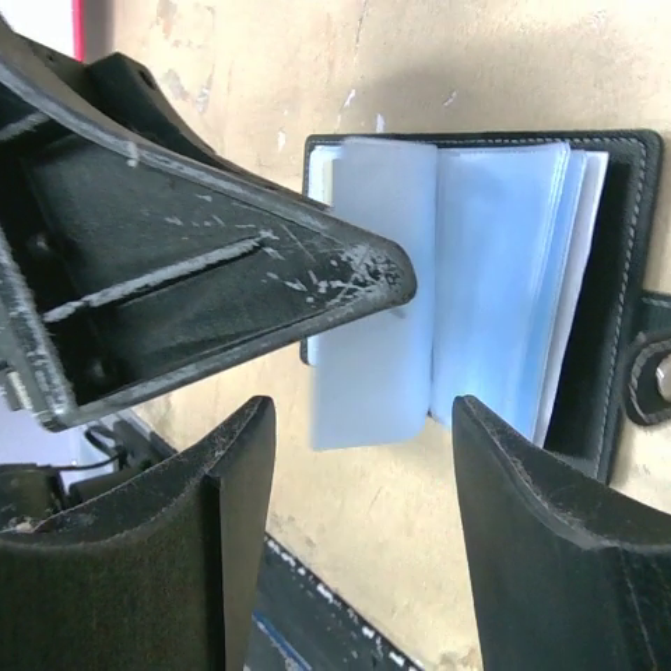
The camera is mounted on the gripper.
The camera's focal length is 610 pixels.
Operator: Left or right of the gripper: the card holder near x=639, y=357?
Robot: Right.
Operator: what depth is the card holder at
Measure in cm.
Robot: 12.7cm.
